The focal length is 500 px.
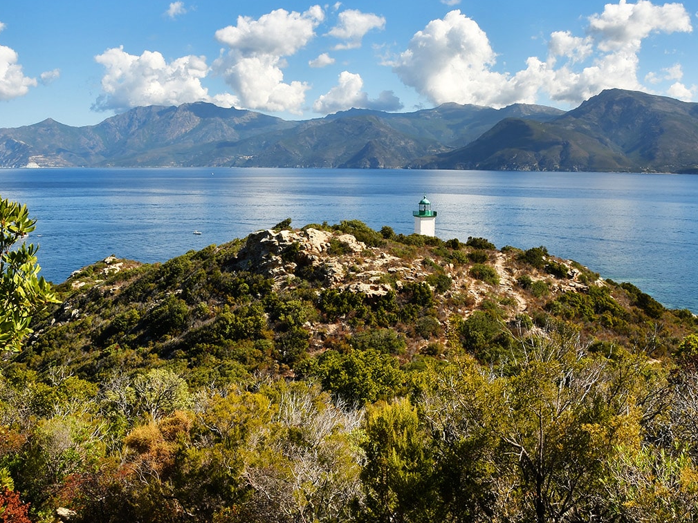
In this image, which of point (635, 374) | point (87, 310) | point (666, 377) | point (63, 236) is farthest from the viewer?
point (63, 236)

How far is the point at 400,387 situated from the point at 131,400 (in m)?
8.79

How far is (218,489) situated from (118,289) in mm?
30087

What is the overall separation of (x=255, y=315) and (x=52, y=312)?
18.3m

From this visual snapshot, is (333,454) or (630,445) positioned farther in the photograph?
(333,454)

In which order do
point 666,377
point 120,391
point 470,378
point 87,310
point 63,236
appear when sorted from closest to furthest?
point 470,378 < point 666,377 < point 120,391 < point 87,310 < point 63,236

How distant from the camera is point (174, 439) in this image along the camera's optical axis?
11.3 metres

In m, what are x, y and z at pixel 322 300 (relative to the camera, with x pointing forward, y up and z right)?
(26.48, -2.13, -1.36)

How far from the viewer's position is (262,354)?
22.9 meters

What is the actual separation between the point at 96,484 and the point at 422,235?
29877 millimetres

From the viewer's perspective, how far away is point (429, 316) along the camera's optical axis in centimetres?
2640

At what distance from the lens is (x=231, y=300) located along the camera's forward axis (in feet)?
90.2

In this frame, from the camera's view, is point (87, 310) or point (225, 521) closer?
point (225, 521)

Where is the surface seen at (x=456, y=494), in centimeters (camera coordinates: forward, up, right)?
(606, -291, 135)

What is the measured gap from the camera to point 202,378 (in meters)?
20.0

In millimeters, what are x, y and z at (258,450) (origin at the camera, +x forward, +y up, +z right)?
(9228, -3503, -1649)

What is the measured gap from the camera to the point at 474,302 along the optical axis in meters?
28.3

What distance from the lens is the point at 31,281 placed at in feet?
15.2

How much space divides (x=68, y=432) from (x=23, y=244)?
9.14 metres

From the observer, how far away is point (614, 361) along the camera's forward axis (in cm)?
1056

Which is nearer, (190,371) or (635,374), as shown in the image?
(635,374)

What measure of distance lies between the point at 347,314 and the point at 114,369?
36.2 ft

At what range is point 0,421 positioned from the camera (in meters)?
12.8
